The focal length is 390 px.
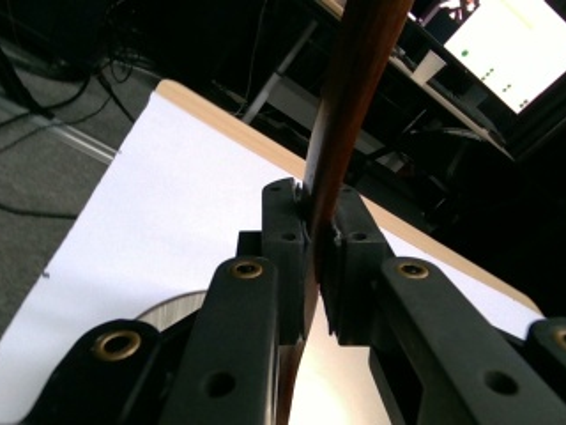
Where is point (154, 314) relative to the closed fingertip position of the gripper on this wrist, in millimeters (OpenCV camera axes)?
(-70, 46, 68)

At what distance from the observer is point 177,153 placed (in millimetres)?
334

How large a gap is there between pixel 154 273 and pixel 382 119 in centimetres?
173.8

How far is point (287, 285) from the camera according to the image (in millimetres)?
80

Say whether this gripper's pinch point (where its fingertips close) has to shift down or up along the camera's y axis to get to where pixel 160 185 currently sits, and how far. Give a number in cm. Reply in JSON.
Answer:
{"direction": "up", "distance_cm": 2.3}

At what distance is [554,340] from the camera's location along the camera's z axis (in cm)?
5.8

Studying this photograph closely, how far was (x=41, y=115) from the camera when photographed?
3.853ft

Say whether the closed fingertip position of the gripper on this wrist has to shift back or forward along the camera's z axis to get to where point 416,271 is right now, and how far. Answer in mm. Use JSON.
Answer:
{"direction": "back", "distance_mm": 37}

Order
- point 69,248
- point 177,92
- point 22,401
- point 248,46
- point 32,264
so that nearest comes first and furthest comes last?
1. point 22,401
2. point 69,248
3. point 177,92
4. point 32,264
5. point 248,46

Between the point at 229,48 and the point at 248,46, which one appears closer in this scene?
the point at 229,48

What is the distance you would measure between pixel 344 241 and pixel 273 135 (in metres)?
1.96

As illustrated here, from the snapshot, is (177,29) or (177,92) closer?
(177,92)

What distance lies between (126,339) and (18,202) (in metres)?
1.09

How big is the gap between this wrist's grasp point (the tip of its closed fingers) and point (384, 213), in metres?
0.50

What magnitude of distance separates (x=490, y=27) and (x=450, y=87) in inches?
10.53

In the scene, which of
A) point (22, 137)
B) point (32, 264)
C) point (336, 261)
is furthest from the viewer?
point (22, 137)

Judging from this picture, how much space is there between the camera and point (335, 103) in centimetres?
7.1

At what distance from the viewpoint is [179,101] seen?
1.458 feet

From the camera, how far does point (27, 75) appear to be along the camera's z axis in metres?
1.26

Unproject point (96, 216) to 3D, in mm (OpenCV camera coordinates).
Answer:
(-115, 3, 236)

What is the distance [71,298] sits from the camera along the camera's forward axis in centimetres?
19.3

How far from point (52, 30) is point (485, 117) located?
71.36 inches

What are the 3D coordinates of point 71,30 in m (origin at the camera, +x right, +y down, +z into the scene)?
(-0.694, -0.596, 1.248)

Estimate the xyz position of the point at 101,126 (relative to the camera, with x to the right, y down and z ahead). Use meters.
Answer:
(-0.627, -0.297, 1.320)

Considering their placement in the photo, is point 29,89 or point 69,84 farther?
point 69,84

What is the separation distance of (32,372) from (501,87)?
1801mm

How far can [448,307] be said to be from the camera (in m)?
0.06
